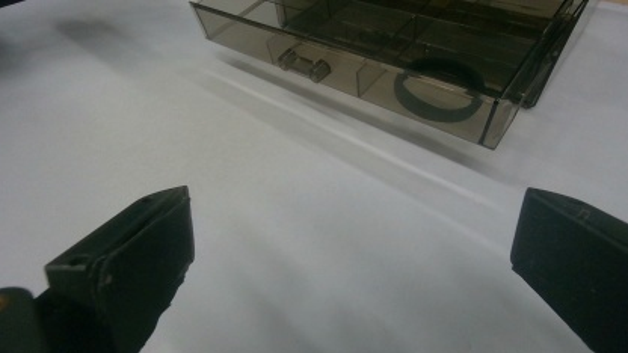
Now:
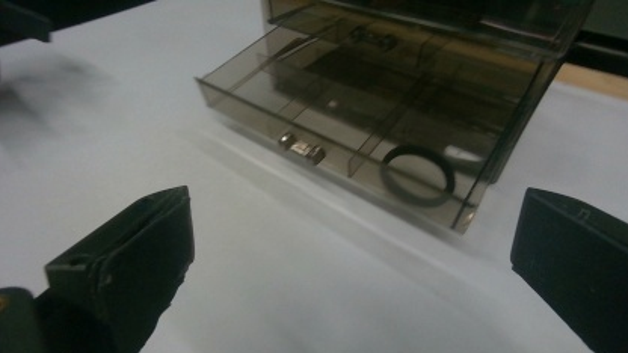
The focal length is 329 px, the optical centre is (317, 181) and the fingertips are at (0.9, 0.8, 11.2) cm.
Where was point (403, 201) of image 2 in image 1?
[423, 118]
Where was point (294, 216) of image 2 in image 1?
[297, 146]
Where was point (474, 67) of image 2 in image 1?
out of view
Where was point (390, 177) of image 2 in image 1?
[407, 89]
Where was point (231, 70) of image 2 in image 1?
out of view
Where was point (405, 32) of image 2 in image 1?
out of view
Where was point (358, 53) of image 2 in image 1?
out of view
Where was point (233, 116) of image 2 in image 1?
[233, 46]
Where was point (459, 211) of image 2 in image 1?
[490, 115]
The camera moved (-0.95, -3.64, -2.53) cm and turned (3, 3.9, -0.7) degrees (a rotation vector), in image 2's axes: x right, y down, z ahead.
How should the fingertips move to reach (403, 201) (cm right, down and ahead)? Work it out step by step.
Match in image 1: (423, 118)
Lens distortion: small
Without the rotation = (423, 118) rotated by (-3, -3.9, 0.7) degrees = (399, 138)
Shift in y = 138 - 201 = -63 px
Pixels from centre = 138 - 181 = -43 px
Depth = (focal length * move down - pixels from centre * move ahead) / shift = (329 * (-3.64) - (-43) * (-2.53)) / (-63) = (-1197.56 - 108.79) / (-63) = -1306.35 / (-63) = 20.7 cm
Right of the camera = (x - centre x) * depth / focal length = (403 - 317) * 20.7 / 329 = 5.4 cm
Down from the camera = (y - centre y) * depth / focal length = (201 - 181) * 20.7 / 329 = 1.3 cm
From the fingertips = (right, down, depth) - fingertips = (5.4, 1.3, 20.7) - (0.9, 0.8, 11.2) = (4.5, 0.5, 9.5) cm
Between the fingers? no
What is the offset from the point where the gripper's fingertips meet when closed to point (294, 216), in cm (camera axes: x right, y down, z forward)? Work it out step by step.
Match in image 1: (297, 146)
Lens distortion: small
Without the rotation = (297, 146) rotated by (-3, -3.9, 0.7) degrees = (275, 163)
Shift in y = 163 - 216 = -53 px
Pixels from centre = 163 - 181 = -18 px
Depth = (focal length * move down - pixels from centre * move ahead) / shift = (329 * (-3.64) - (-18) * (-2.53)) / (-53) = (-1197.56 - 45.54) / (-53) = -1243.1 / (-53) = 23.5 cm
Right of the camera = (x - centre x) * depth / focal length = (294 - 317) * 23.5 / 329 = -1.6 cm
Down from the camera = (y - centre y) * depth / focal length = (216 - 181) * 23.5 / 329 = 2.5 cm
From the fingertips = (right, down, depth) - fingertips = (-1.6, 2.5, 23.5) - (0.9, 0.8, 11.2) = (-2.5, 1.7, 12.3) cm
Between the fingers? no
